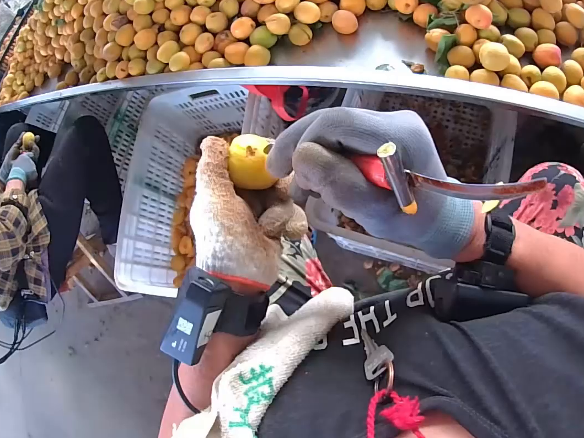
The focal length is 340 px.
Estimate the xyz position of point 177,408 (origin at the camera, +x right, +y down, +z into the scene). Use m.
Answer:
(-0.117, 0.178, 0.275)

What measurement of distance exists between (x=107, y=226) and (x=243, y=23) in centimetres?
73.7

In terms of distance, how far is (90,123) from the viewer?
0.830 m

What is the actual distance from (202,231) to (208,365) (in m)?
0.111

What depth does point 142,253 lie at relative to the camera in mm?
853

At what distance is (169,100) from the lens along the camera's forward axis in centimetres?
89.8

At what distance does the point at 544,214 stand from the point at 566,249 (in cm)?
14.5

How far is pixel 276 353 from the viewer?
223 millimetres

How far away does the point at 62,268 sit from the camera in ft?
2.510

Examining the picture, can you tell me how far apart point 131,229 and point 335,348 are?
2.452ft

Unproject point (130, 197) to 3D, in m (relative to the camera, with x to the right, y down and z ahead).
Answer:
(-0.436, -0.057, 0.835)

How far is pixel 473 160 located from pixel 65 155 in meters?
1.105

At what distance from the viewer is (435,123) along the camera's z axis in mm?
892

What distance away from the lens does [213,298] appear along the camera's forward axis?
223 mm

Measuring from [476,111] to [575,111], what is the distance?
52.8 cm

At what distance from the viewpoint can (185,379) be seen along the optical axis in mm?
263

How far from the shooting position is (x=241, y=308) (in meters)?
0.262

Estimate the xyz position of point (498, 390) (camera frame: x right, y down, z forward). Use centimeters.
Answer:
(10.8, 9.4, 14.1)
